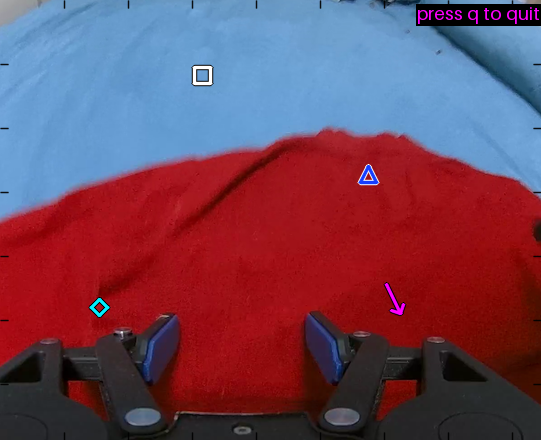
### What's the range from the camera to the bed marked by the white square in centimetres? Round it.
36

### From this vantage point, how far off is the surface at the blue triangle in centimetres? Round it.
26

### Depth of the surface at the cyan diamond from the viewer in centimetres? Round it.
16

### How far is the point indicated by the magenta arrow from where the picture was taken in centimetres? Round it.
18

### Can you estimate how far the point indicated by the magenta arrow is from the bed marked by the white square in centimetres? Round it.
32

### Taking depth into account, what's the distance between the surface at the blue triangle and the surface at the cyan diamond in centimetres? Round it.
21

